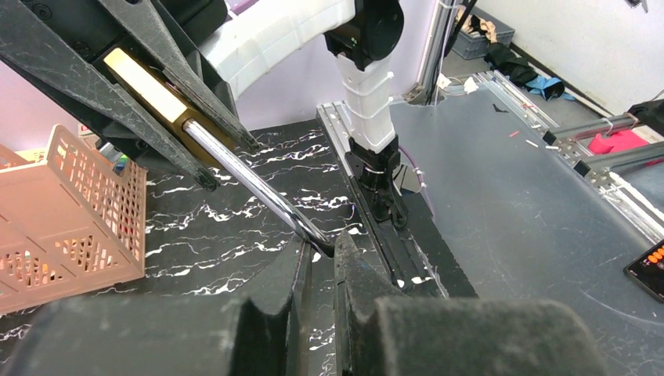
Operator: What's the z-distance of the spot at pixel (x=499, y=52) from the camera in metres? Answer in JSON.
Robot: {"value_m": 2.418}
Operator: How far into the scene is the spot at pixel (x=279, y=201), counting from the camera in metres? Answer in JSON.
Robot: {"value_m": 0.128}
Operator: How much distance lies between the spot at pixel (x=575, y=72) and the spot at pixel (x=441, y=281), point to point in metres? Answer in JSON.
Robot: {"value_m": 2.411}
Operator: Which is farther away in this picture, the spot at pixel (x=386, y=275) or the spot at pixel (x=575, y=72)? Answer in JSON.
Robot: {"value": "spot at pixel (x=575, y=72)"}
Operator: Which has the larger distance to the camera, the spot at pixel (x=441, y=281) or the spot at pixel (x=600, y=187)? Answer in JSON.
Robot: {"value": "spot at pixel (x=600, y=187)"}
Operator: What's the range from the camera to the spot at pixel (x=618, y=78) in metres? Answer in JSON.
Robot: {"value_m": 2.003}
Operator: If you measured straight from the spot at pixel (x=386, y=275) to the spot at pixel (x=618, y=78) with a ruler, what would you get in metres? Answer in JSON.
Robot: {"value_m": 2.321}
